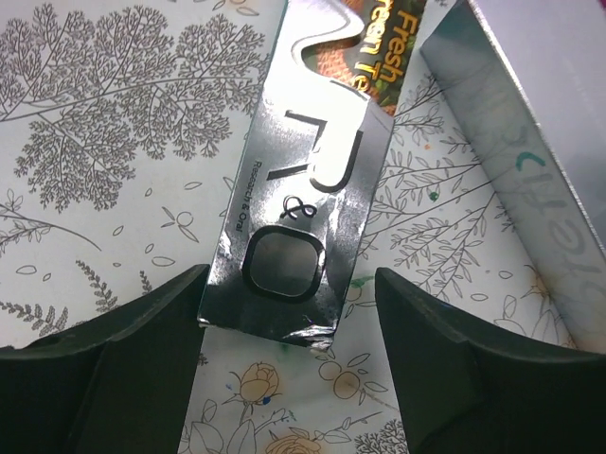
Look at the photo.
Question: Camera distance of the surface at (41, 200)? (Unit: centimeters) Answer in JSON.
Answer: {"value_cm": 16.0}

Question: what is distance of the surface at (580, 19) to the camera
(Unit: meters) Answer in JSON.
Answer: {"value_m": 0.119}

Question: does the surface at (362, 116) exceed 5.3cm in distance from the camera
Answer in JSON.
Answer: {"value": true}

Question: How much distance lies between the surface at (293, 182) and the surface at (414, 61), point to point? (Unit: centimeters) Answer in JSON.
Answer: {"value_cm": 8.9}

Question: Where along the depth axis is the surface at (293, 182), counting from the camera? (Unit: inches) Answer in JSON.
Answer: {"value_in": 4.7}

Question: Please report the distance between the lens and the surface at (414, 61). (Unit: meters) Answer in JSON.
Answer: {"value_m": 0.162}

